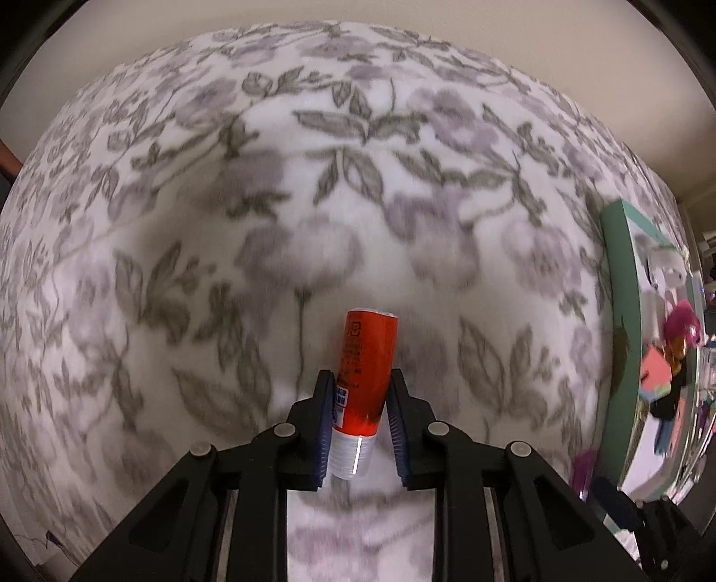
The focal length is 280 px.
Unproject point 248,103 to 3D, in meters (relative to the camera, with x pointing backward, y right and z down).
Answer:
(-0.158, -0.084, -0.158)

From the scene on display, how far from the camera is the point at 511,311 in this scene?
0.466 feet

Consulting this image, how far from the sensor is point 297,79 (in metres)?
0.165

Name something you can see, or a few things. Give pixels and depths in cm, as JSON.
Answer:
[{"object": "red glue stick", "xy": [365, 358], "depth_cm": 11.0}, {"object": "floral blanket", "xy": [313, 179], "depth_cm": 14.7}]

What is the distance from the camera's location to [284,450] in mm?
73

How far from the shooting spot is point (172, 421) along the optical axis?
0.116m

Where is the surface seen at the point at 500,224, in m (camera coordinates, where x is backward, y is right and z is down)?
(-0.151, 0.091, -0.052)

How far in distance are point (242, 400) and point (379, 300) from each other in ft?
0.280

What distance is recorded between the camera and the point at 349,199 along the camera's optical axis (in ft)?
0.479

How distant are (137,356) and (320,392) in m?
0.115

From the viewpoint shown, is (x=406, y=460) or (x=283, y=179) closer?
(x=406, y=460)

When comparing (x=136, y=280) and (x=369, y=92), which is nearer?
(x=136, y=280)

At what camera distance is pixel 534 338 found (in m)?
0.141

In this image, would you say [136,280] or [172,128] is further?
[172,128]

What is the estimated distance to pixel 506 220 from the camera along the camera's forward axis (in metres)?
0.152

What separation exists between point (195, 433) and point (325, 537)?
0.091m

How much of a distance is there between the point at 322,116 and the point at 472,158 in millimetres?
108

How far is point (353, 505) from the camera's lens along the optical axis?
117 mm
